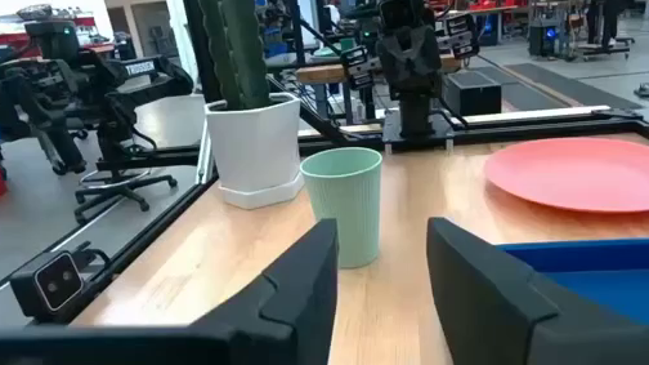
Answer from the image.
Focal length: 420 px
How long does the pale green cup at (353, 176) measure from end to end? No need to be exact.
12 centimetres end to end.

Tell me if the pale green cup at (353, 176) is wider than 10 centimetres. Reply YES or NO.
NO.

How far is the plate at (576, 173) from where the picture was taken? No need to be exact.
57 centimetres from the camera.

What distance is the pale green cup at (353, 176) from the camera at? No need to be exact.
Looks like 37 centimetres.

